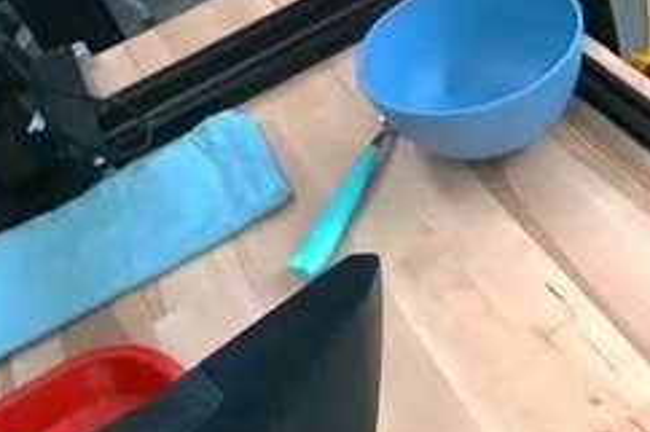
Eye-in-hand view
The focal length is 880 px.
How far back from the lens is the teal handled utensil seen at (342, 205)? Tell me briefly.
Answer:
Roughly 0.570 meters.
